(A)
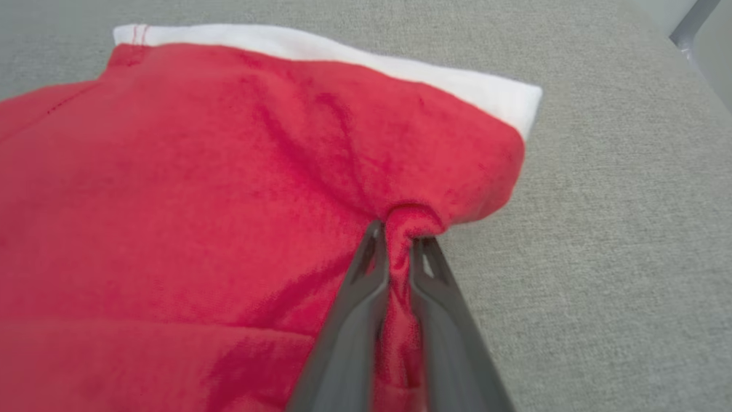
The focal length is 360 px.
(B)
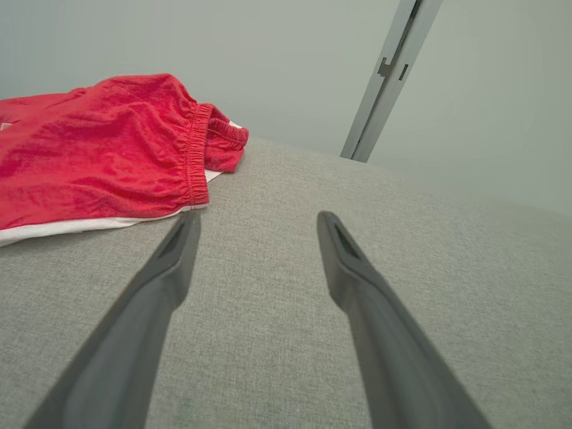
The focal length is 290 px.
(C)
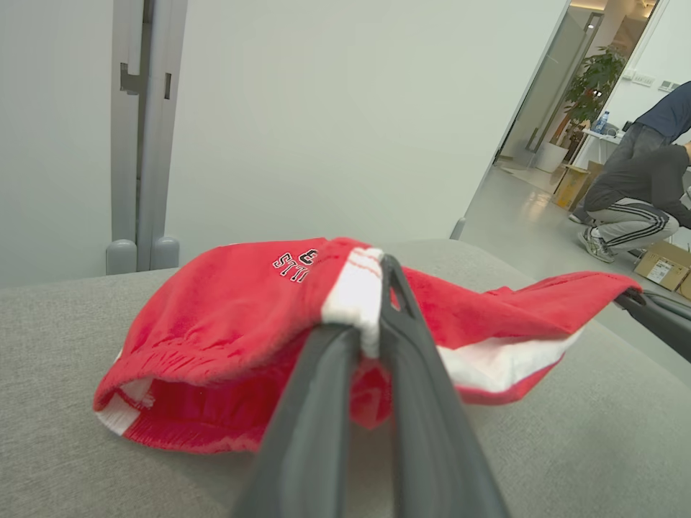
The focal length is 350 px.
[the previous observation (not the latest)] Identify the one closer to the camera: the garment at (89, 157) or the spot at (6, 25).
The garment at (89, 157) is closest.
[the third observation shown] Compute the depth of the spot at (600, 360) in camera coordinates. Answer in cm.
Around 42.3 cm.
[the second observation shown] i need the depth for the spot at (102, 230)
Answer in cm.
I'd say 22.2 cm.
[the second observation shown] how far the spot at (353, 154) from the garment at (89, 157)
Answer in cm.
66.9 cm
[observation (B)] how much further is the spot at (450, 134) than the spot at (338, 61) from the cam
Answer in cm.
Depth difference is 10.5 cm.
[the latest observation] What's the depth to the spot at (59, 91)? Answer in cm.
41.8 cm from the camera.
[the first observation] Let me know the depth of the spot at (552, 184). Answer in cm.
Close to 16.5 cm.
